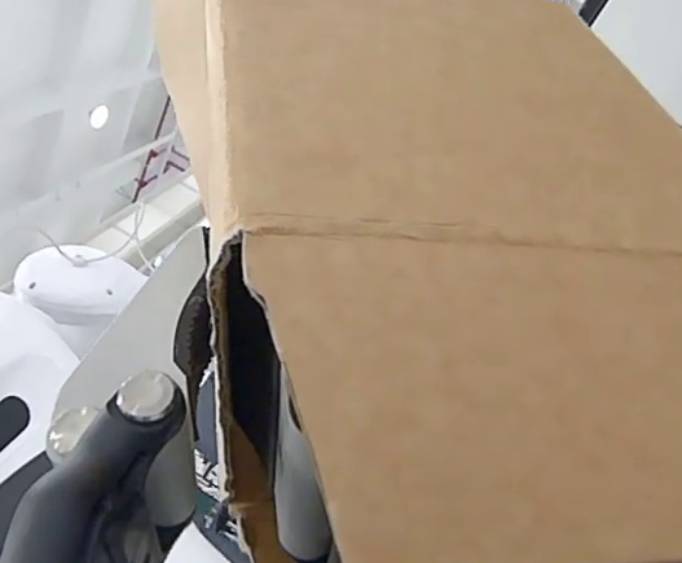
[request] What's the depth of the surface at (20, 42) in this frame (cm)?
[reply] 444.2 cm
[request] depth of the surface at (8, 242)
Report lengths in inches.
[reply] 208.3 in
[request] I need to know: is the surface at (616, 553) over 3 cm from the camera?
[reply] Yes
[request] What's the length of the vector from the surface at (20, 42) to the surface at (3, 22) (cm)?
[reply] 24.0 cm
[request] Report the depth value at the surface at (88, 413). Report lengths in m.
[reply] 0.088 m
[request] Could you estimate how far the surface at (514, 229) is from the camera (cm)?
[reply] 9.5 cm
